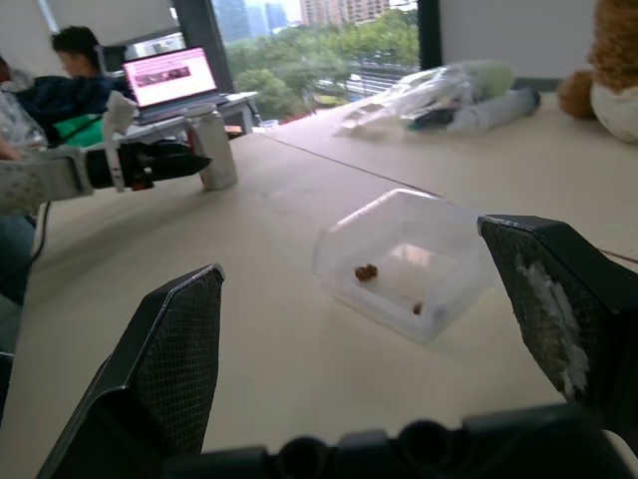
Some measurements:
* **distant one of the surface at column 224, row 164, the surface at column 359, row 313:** The surface at column 224, row 164
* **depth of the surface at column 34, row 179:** 444 mm
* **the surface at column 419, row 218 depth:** 327 mm
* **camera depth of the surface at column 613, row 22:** 373 mm
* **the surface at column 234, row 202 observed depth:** 488 mm
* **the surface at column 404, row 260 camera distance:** 298 mm
